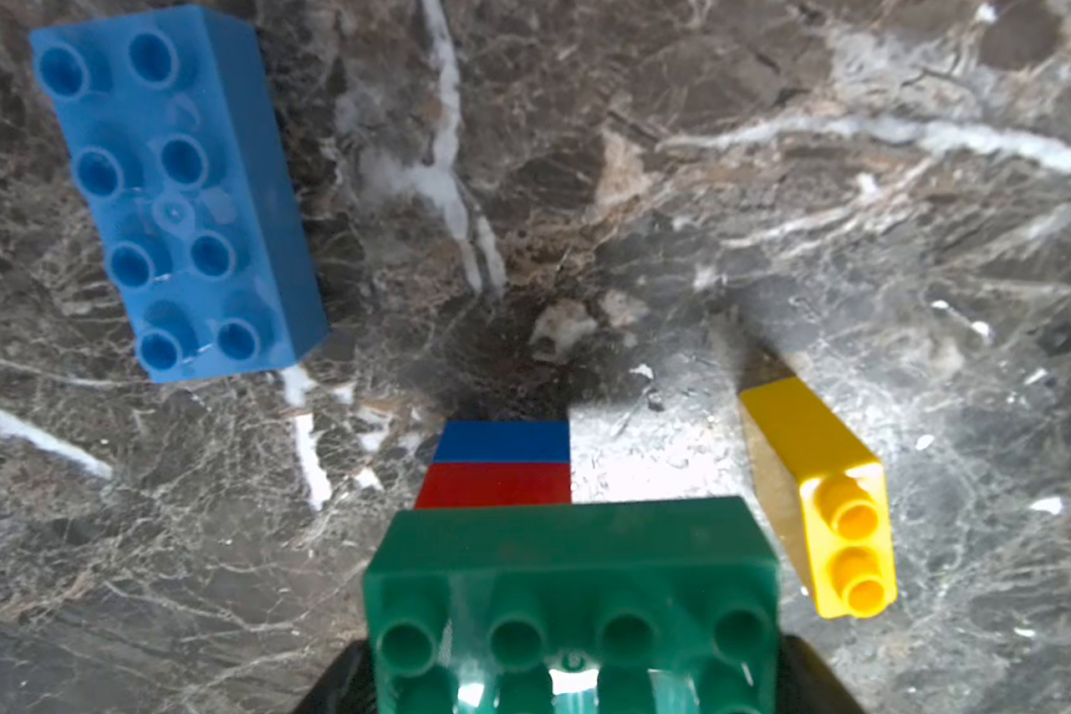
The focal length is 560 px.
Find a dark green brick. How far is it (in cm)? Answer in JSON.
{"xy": [568, 624], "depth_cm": 8.3}
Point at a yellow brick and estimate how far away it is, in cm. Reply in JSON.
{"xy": [819, 471], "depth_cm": 10.5}
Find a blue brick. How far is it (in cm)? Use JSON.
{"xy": [155, 89], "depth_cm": 9.7}
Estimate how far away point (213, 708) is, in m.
0.172
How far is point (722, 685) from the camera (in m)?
0.083
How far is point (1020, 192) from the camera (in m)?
0.126
